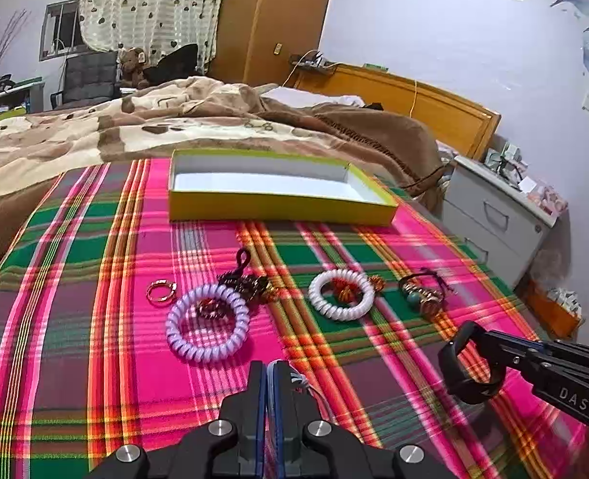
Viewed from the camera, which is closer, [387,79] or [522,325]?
[522,325]

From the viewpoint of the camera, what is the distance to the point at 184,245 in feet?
0.84

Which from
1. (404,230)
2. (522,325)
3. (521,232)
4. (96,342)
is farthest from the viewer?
(521,232)

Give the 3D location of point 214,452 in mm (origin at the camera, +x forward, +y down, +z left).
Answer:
(59, 53, 20)

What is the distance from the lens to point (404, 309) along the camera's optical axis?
0.814 feet

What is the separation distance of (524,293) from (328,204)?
1.03 meters

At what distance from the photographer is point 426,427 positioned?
0.15 meters

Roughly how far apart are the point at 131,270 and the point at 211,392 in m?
0.13

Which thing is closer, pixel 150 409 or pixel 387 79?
pixel 150 409

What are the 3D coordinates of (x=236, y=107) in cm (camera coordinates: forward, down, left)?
(123.7, -60.6, 24.6)

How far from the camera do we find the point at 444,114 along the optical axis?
1237 mm

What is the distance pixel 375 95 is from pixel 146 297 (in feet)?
5.68

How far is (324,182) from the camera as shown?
1.537ft

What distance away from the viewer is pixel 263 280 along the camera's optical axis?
0.722ft

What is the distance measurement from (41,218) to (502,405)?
1.619 ft

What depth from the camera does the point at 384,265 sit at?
30.1 cm

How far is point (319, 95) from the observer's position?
165.3 centimetres

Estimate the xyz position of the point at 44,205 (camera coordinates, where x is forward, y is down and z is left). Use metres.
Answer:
(0.268, -0.058, 0.302)

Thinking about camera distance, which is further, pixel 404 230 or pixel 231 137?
pixel 231 137

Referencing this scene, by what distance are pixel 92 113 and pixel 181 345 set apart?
4.077 ft

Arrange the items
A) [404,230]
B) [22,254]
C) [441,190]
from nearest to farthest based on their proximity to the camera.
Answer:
1. [22,254]
2. [404,230]
3. [441,190]

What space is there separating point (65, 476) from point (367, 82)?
1.94 metres

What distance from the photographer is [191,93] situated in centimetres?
124.3
